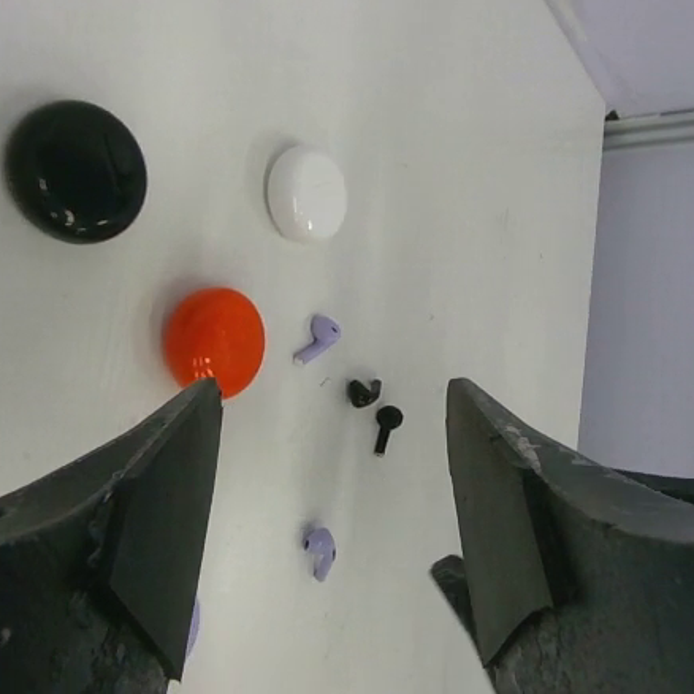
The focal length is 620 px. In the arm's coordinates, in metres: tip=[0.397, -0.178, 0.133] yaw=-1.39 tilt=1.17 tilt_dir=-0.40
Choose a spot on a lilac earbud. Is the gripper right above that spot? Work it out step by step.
Lilac earbud: pixel (325, 330)
Going straight down, the gripper lands at: (63, 367)
Error right in the picture ≈ 0.142 m
Error up in the picture ≈ 0.010 m
Picture right, in the arm's axes = (cos(yaw), sin(yaw)) = (cos(-1.39), sin(-1.39)) = (0.180, -0.984)
Picture up, in the arm's axes = (-sin(yaw), cos(yaw)) = (0.984, 0.180)
Move = error right * picture right + error up * picture up = 0.142 * (0.180, -0.984) + 0.010 * (0.984, 0.180) = (0.035, -0.138) m
New position = tip + move = (0.397, -0.178) + (0.035, -0.138) = (0.432, -0.316) m
Distance to move = sqrt(0.035^2 + (-0.138)^2) = 0.142 m
Lined up (within 0.02 m)? 0.142 >= 0.02, so no
